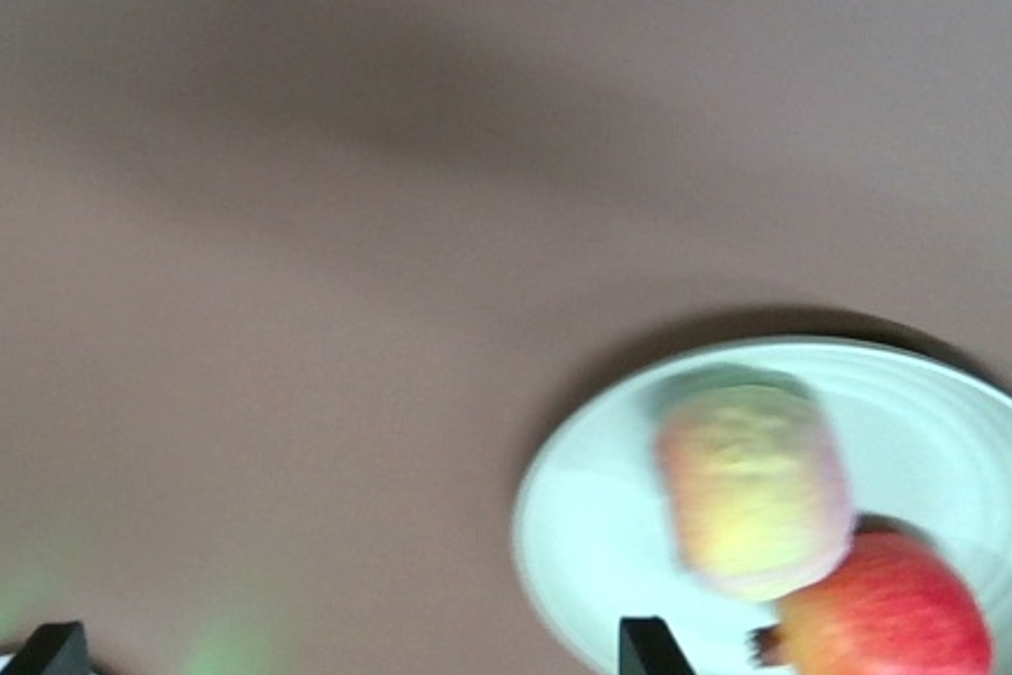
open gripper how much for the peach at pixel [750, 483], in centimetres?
6.1 centimetres
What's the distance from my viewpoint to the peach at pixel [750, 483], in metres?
0.310 metres
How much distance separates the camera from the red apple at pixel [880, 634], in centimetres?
33.5 centimetres
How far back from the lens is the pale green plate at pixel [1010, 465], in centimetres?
34.7 centimetres
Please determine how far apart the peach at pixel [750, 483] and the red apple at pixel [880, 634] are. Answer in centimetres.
8.9 centimetres
